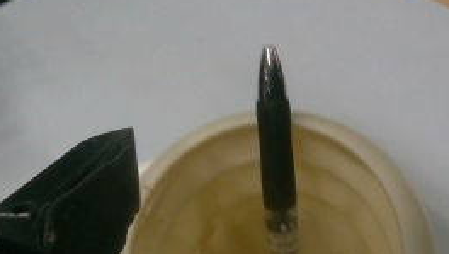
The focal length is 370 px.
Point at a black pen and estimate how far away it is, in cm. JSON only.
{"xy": [276, 169], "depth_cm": 12.4}
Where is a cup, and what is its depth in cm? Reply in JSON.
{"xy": [409, 236], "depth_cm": 10.2}
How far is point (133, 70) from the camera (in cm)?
28.9
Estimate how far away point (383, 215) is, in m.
0.112
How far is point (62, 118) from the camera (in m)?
0.269
